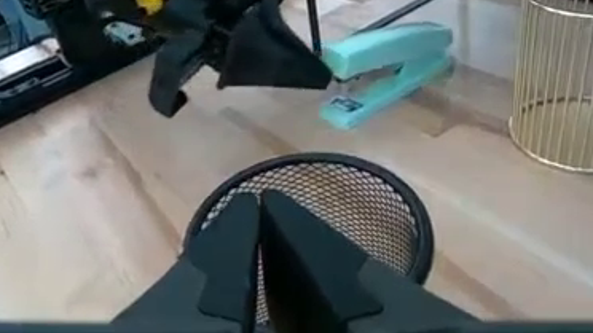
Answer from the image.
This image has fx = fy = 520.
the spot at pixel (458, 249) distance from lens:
308 millimeters
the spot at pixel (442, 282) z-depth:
293 millimeters
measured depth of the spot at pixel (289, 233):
84 millimeters
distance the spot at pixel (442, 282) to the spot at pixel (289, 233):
228 millimeters
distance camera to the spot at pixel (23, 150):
454 millimeters
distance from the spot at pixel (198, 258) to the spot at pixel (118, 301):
261 millimeters
